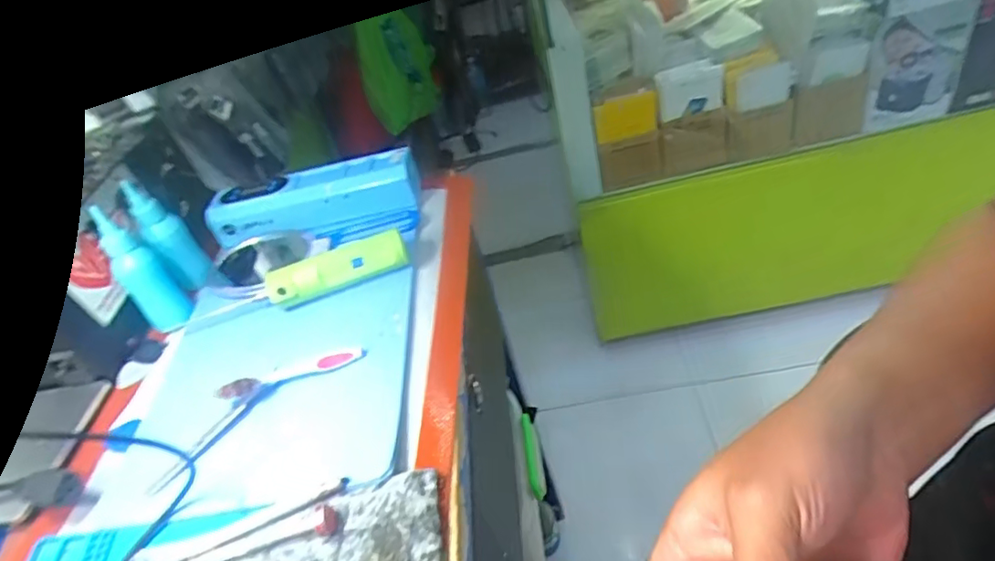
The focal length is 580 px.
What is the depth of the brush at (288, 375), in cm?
42.9
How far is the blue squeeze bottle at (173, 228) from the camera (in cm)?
53.2
